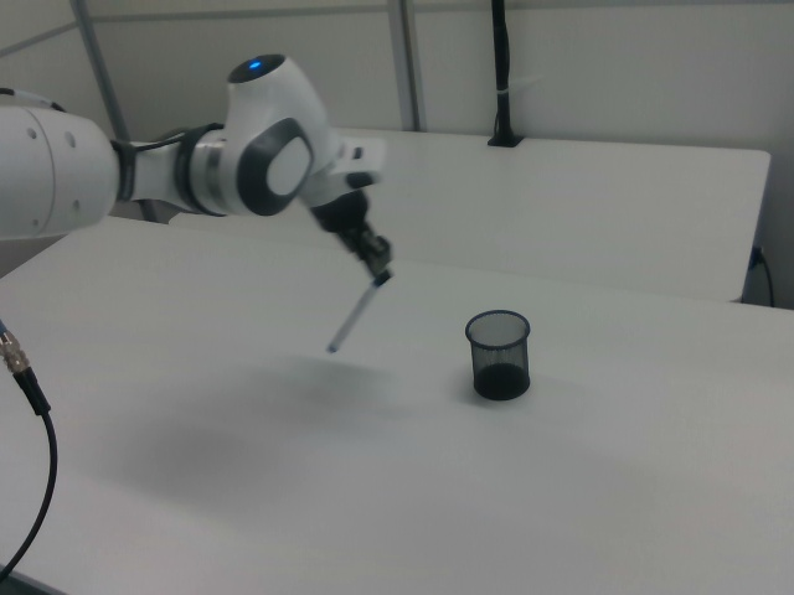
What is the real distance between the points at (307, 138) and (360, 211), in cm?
13.7
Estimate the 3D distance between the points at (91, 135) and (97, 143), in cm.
0.8
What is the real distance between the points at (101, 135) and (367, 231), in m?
0.397
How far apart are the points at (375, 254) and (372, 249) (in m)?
0.008
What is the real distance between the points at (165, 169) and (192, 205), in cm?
4.9
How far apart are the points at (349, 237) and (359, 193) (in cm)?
6.6
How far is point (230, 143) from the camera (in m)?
0.802
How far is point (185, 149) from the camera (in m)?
0.838
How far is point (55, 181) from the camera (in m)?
0.606
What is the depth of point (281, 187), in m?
0.817
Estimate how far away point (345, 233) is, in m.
1.015
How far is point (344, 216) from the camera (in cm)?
94.8
